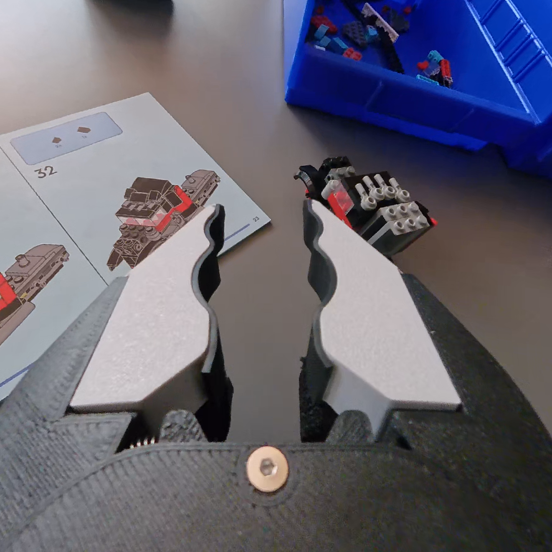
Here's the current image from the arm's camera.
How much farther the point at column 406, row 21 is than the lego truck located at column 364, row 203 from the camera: 20cm.
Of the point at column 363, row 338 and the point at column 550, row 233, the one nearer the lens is the point at column 363, row 338.
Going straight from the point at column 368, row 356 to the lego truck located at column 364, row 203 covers 11cm.
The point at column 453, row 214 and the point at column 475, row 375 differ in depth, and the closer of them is the point at column 475, row 375.
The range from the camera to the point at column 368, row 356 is 7cm.
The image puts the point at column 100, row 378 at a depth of 7cm.
